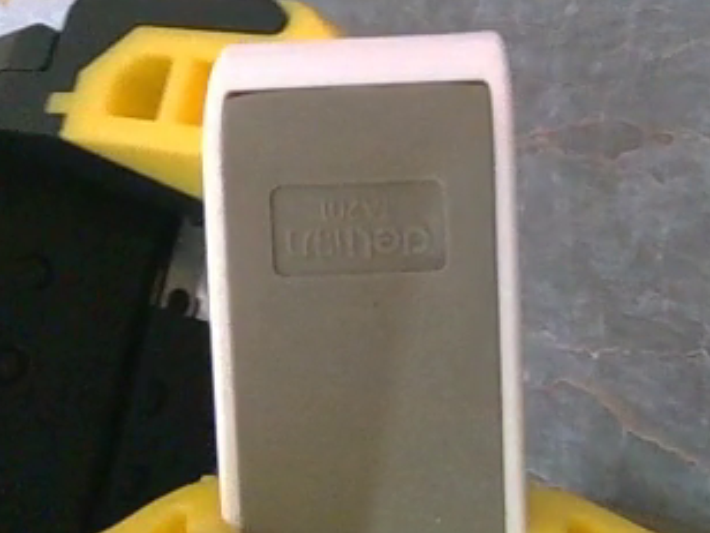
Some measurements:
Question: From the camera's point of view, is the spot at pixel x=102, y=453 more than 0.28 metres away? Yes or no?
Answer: no

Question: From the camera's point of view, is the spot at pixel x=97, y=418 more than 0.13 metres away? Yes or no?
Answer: yes

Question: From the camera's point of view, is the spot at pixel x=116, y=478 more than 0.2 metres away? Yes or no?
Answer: no

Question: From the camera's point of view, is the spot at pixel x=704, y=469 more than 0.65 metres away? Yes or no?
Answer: no

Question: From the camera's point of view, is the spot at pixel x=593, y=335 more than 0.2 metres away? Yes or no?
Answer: yes

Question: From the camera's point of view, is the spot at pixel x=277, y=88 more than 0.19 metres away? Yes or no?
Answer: no

